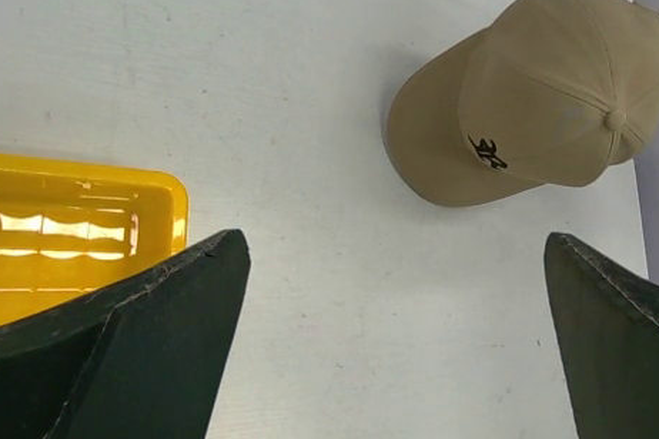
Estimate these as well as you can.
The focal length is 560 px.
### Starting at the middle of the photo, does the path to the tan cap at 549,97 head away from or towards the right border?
Towards

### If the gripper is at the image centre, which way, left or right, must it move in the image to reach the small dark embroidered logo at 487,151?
Right

